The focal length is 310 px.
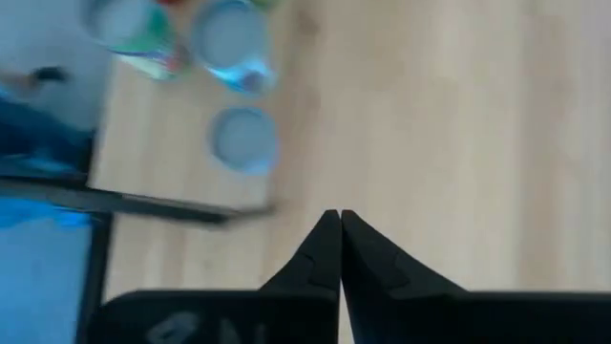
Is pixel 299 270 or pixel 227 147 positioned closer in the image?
pixel 299 270

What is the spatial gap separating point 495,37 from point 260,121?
11.59 inches

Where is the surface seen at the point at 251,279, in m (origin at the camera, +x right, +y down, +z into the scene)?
(-0.062, 0.126, 0.358)

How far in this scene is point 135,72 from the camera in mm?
345

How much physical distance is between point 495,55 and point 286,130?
259 millimetres

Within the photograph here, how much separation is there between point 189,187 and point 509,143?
1.172 ft

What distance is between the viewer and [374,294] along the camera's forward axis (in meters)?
0.061

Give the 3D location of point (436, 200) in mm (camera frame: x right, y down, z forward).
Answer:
(148, 34, 349)

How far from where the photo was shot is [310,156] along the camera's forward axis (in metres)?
0.366

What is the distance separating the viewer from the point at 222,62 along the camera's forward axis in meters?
0.254

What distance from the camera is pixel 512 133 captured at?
1.143 feet

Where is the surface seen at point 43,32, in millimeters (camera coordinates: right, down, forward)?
(-1027, -542, 1206)

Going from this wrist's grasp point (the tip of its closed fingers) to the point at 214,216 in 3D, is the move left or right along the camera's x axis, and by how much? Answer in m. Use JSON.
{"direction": "left", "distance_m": 0.066}

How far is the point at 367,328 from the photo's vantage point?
0.067 metres

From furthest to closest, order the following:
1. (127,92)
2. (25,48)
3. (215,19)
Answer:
(25,48)
(127,92)
(215,19)

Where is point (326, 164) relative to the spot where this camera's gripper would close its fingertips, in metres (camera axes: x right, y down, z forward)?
(0.015, -0.025, 0.254)

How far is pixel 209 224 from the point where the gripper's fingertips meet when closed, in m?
0.106

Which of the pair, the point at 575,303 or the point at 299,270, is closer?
the point at 575,303

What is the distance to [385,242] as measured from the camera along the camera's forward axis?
0.248 ft

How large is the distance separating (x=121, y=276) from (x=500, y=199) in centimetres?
45.2

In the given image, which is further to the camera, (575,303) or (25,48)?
(25,48)

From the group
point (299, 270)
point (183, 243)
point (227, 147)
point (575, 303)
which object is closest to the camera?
point (575, 303)

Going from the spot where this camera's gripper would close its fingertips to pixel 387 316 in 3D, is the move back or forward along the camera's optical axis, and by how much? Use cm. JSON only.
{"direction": "back", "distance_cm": 5.5}

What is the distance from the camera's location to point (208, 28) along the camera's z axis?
0.843 feet

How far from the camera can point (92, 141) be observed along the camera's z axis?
1.146 feet

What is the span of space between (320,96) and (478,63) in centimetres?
18.8

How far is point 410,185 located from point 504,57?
0.610 ft
